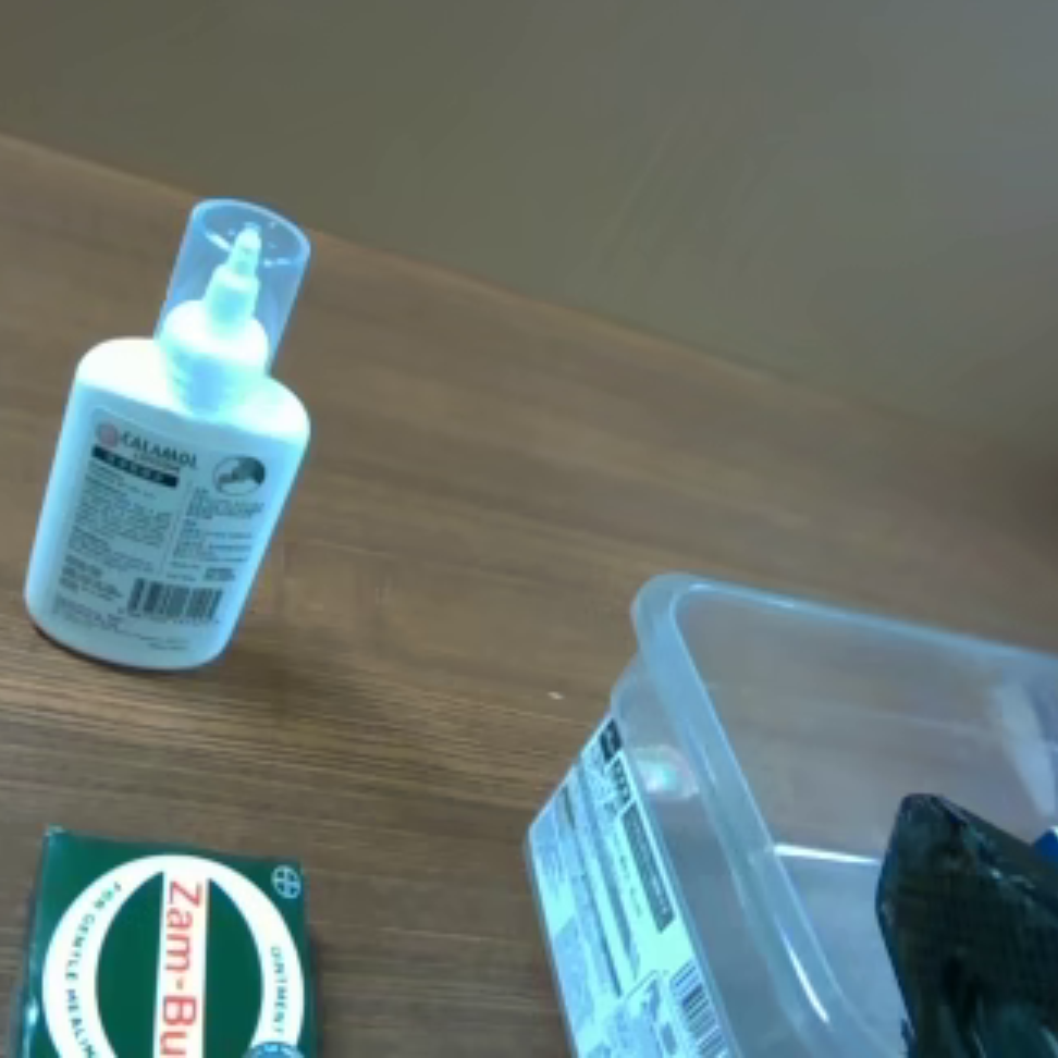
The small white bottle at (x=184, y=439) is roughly 6.1 cm across.
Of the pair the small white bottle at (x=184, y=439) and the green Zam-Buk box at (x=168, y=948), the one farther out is the small white bottle.
